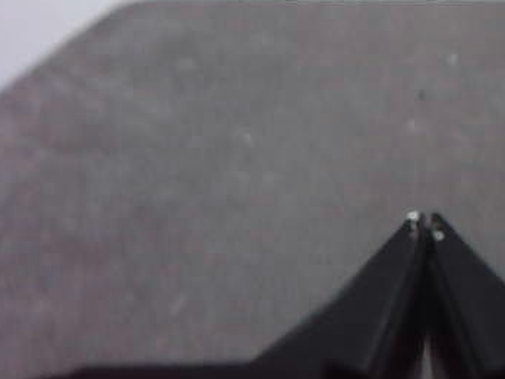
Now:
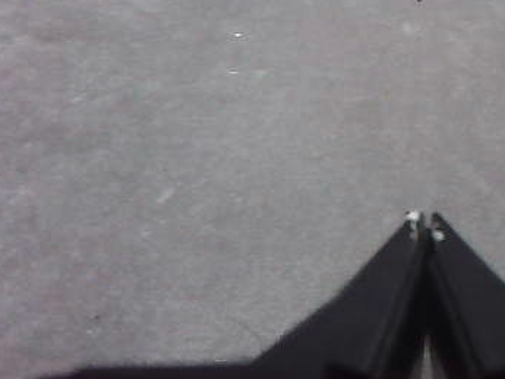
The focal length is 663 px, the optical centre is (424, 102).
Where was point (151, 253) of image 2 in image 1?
hidden
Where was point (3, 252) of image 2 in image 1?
[21, 368]
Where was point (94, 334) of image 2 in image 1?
out of view
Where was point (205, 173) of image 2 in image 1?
[217, 280]
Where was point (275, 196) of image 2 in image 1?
[286, 302]
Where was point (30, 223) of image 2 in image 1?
[47, 337]
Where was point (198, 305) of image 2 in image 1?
out of view
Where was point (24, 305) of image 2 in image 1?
out of view
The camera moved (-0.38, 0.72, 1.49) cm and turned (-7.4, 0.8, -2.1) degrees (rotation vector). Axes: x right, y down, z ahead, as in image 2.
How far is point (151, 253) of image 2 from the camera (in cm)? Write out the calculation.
Match in image 1: hidden, so can't triangulate
Estimated depth ≈ 28.1 cm
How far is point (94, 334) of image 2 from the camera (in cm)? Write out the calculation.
Match in image 1: out of view, so can't triangulate
Estimated depth ≈ 24.7 cm
